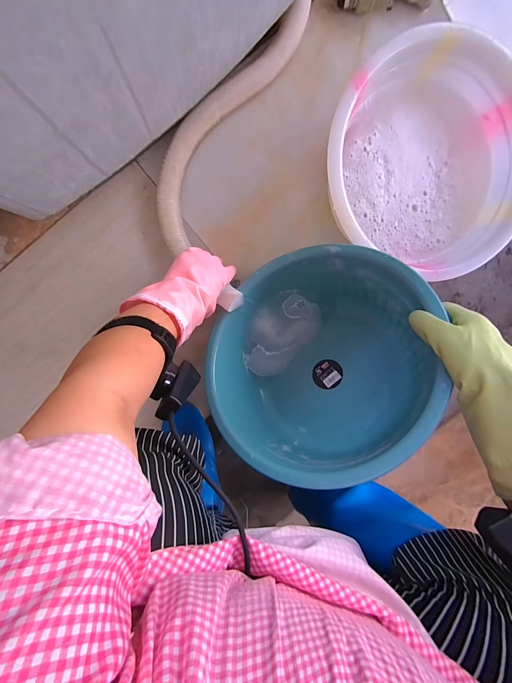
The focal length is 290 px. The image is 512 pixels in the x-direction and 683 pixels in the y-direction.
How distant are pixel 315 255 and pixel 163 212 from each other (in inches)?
10.50

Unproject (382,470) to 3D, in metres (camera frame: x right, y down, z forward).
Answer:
(0.145, 0.147, 0.337)

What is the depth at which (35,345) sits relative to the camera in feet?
1.687

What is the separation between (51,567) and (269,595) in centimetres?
16.5

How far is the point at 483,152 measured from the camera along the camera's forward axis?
1.645 feet

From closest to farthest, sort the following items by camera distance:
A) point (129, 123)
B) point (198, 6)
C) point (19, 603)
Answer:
point (19, 603), point (198, 6), point (129, 123)

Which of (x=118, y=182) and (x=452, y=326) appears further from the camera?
(x=118, y=182)

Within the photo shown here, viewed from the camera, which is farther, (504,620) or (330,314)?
(330,314)

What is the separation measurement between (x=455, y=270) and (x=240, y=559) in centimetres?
49.5

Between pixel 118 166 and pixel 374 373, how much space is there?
0.524 metres

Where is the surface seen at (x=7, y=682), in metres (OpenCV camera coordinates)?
(-0.089, 0.123, 0.105)

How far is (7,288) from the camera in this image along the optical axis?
50.0cm

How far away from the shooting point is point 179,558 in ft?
0.770

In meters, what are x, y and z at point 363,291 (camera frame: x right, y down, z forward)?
(0.182, -0.085, 0.494)

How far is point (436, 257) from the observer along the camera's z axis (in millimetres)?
521

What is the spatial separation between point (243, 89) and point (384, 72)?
21.8 cm

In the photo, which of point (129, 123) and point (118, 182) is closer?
point (129, 123)

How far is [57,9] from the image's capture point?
207 mm

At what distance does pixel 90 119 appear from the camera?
1.037ft

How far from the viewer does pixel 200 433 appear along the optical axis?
0.554m

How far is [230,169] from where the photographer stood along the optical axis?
52.2 centimetres

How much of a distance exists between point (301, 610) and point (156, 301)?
31.0 centimetres

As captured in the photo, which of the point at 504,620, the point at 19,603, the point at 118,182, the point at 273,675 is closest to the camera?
the point at 19,603
